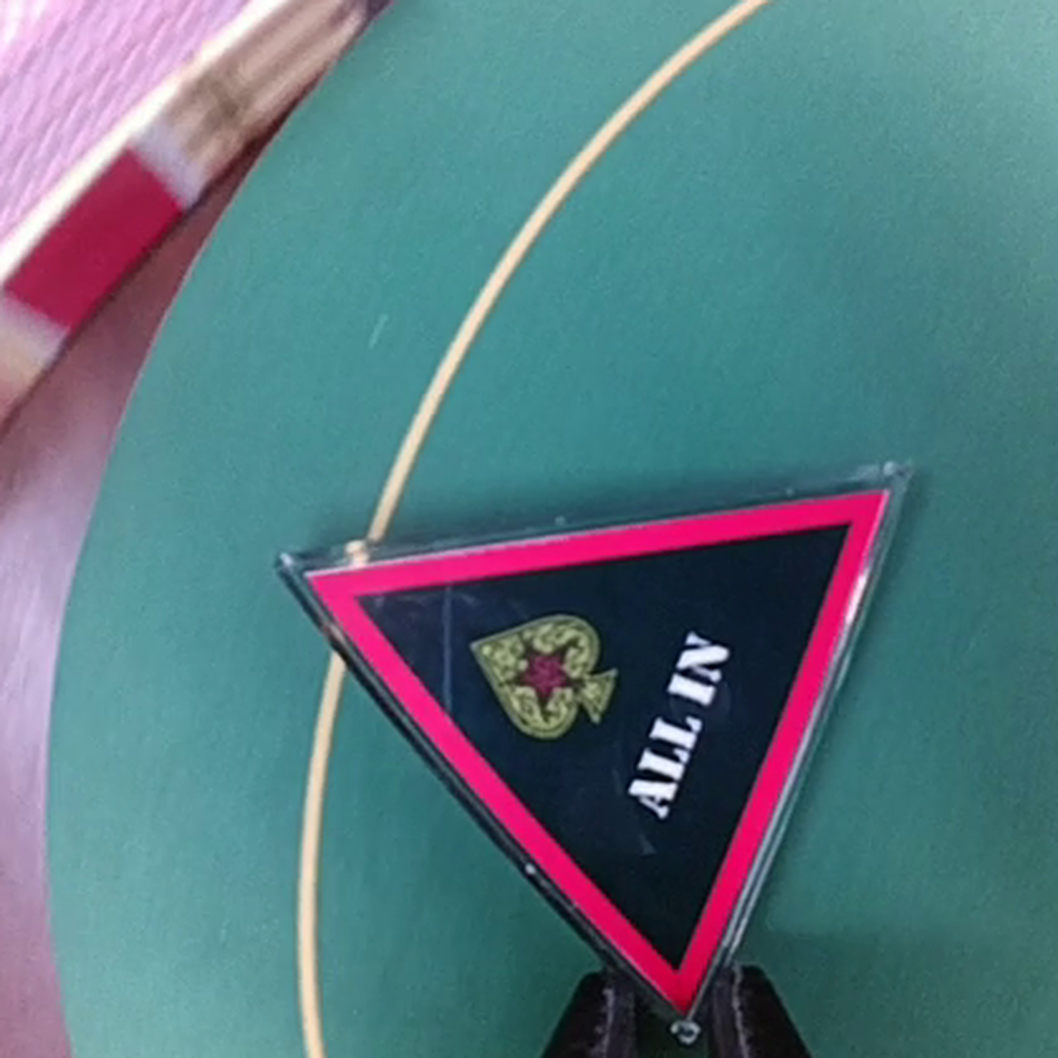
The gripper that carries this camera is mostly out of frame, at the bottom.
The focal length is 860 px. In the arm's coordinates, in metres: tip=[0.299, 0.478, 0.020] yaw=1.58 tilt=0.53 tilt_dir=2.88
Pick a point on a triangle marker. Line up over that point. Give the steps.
Triangle marker: at (624, 720)
Spot straight below the gripper: (672, 1008)
Gap right in the image ≈ -0.005 m
Gap up in the image ≈ 0.036 m
Image right, in the arm's axes = (cos(yaw), sin(yaw)) = (cos(1.58), sin(1.58)) = (-0.009, 1.000)
Image up, in the arm's axes = (-sin(yaw), cos(yaw)) = (-1.000, -0.009)
Move = gap right · image right + gap up · image up = -0.005 · (-0.009, 1.000) + 0.036 · (-1.000, -0.009) = (-0.036, -0.005) m
Target = tip + move = (0.299, 0.478) + (-0.036, -0.005) = (0.263, 0.473) m
Length of the move = √((-0.036)² + (-0.005)²) = 0.036 m
Lined up before moving (within 0.02 m)? 0.036 ≥ 0.02, so no
